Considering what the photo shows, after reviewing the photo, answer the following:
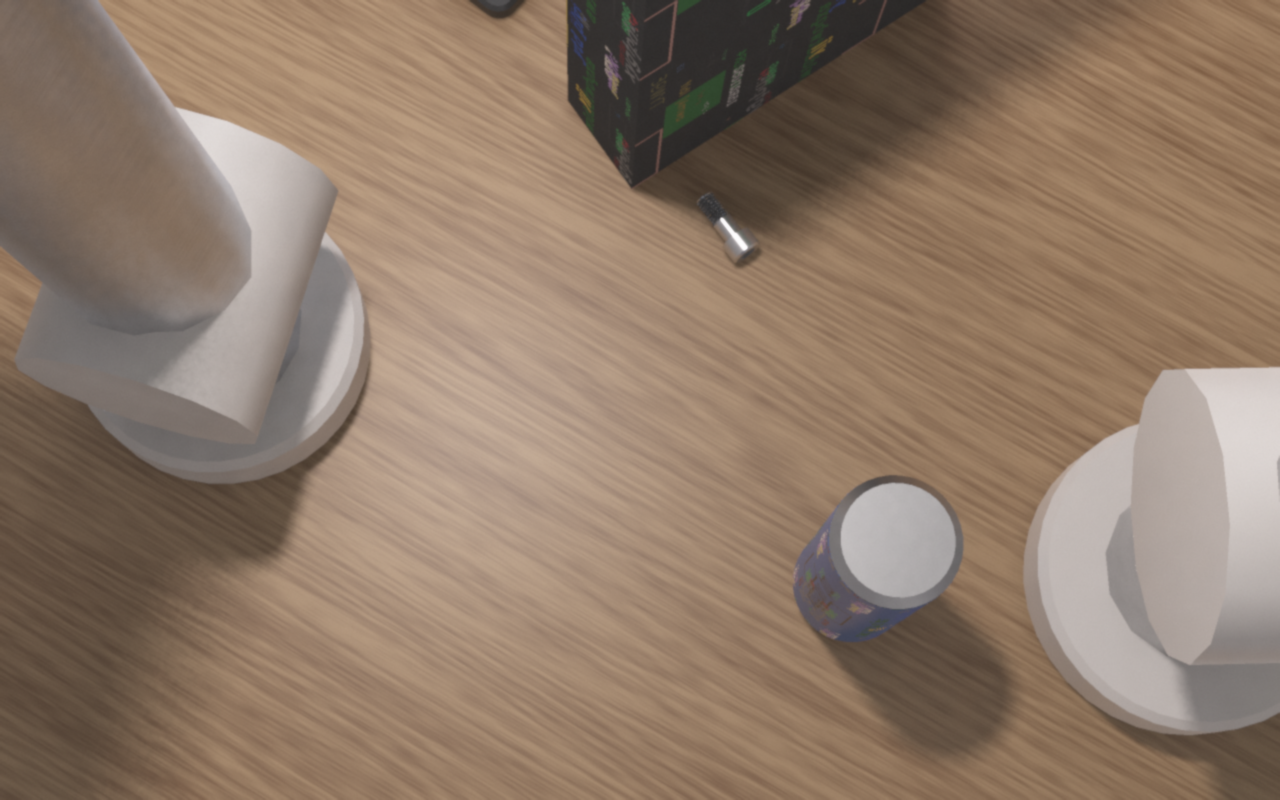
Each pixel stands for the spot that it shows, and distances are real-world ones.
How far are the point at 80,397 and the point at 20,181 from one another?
233 mm

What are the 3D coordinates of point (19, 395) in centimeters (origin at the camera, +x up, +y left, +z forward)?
(0.2, 28.9, 84.6)

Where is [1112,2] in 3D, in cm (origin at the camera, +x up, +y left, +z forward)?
(19.9, -23.7, 91.0)

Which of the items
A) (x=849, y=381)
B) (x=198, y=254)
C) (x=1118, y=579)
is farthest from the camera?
(x=849, y=381)

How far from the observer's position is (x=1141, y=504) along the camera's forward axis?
70.0cm

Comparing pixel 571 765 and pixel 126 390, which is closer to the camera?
pixel 126 390

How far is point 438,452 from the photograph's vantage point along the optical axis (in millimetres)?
846

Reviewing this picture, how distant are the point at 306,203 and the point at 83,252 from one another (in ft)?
0.47

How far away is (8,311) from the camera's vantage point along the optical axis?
85.5cm

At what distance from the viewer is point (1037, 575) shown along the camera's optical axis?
81.1cm

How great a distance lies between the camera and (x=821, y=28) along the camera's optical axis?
2.758 ft

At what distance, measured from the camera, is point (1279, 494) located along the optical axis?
1.996ft

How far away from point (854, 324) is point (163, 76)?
0.36 metres

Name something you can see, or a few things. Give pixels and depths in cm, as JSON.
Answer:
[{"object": "bolt", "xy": [728, 229], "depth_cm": 86.3}]

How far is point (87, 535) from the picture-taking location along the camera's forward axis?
832 mm

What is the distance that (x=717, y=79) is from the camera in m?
0.81

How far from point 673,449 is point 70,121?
1.242ft
